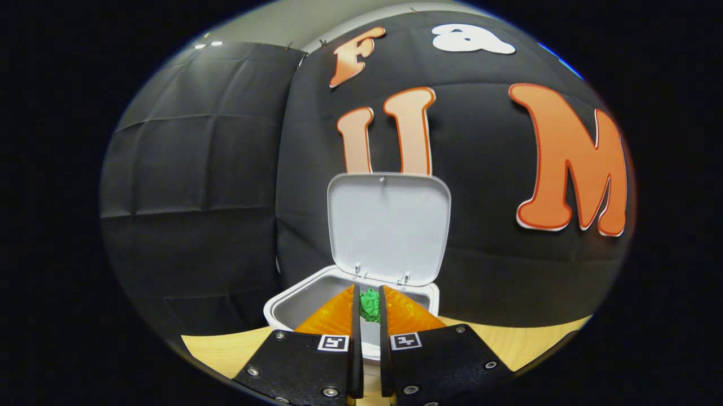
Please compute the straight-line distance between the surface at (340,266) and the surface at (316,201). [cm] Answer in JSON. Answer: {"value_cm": 34.5}
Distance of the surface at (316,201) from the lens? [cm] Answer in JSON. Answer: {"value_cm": 65.0}
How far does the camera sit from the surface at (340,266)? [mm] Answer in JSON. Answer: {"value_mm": 379}
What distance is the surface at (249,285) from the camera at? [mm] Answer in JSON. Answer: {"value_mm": 735}
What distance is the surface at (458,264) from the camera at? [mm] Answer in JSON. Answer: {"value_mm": 361}
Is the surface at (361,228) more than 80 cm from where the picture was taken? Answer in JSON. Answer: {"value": false}
